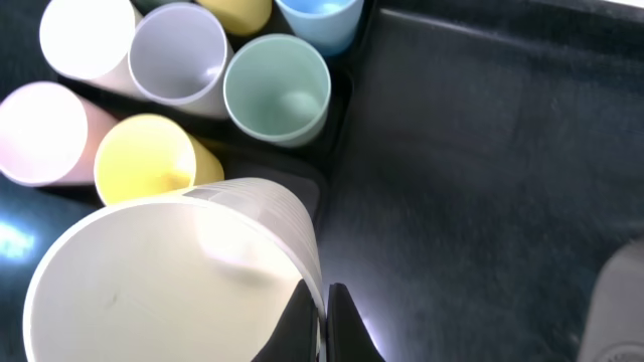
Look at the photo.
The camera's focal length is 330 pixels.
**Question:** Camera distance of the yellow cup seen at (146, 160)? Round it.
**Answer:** 25 cm

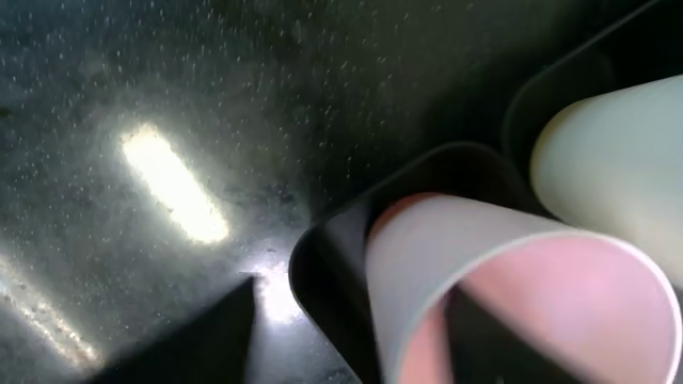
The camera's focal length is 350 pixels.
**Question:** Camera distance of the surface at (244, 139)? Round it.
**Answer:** 15 cm

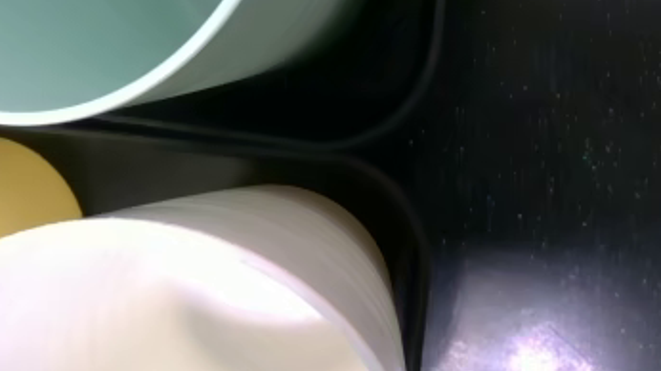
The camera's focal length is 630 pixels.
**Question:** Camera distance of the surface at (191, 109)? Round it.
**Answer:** 18 cm

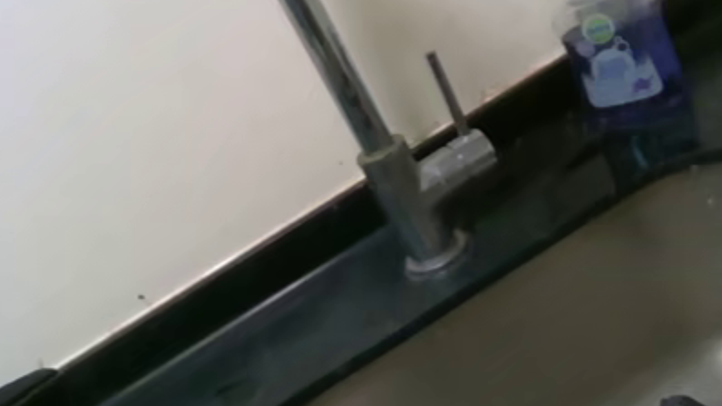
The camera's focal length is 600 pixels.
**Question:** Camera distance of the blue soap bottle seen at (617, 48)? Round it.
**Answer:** 48 cm

